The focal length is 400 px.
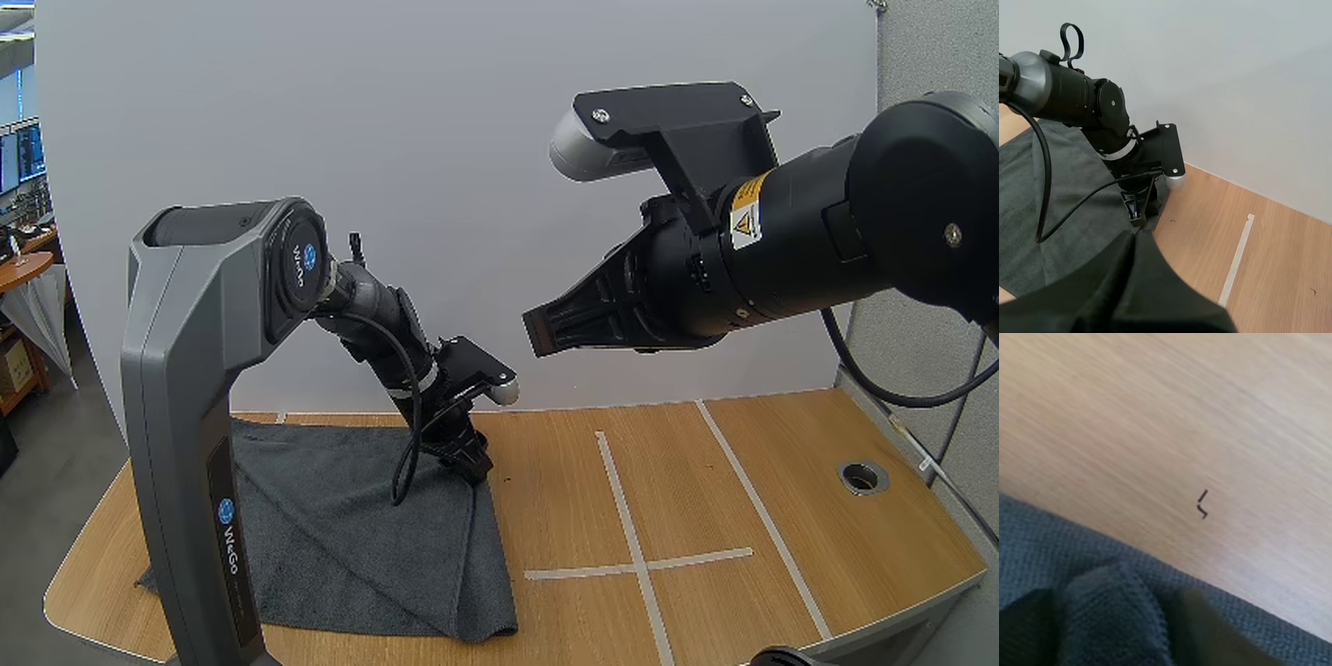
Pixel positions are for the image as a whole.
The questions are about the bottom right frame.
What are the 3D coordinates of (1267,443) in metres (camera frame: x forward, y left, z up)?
(0.140, -0.035, 0.019)

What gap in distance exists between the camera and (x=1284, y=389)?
14.2 cm

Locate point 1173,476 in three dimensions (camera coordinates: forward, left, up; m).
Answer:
(0.138, -0.003, 0.008)

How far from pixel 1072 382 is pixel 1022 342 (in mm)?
24

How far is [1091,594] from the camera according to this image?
109mm

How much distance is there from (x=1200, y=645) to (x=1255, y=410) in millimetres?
90

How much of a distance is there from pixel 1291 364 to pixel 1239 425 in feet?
0.097

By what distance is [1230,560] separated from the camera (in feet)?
0.442

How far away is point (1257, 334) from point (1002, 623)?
0.125 m

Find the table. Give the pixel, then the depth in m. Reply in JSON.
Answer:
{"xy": [1233, 383], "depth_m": 0.142}

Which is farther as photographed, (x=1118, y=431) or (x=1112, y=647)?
(x=1118, y=431)

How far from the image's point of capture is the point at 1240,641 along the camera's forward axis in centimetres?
8.2

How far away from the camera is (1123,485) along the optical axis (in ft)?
0.449

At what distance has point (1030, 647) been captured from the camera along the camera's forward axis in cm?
9.2

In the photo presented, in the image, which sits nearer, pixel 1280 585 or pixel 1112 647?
pixel 1112 647

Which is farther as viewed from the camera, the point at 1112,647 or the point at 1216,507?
the point at 1216,507

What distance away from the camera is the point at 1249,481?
0.138 m

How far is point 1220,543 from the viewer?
135 millimetres
